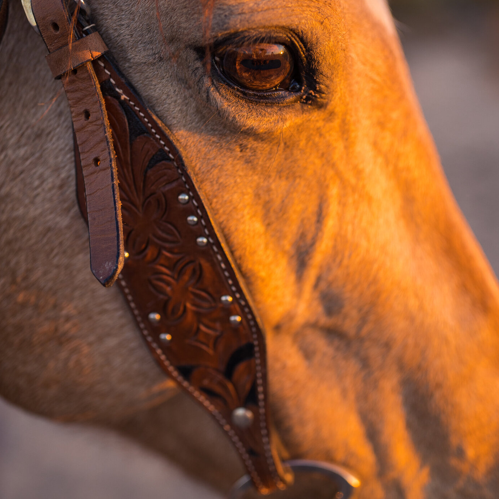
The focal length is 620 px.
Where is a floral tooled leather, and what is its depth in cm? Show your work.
Location: (188, 279)
Endpoints: (101, 59), (267, 490)
Size in pixels = sqrt((267 - 101)^2 + (490 - 59)^2) = 462 px
Real size: about 24.9 cm
Depth = focal length * real size / size in pixels = 620 * 24.9 / 462 = 33.4 cm
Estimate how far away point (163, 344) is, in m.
0.348
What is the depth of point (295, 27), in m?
0.296
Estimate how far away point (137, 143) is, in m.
0.306
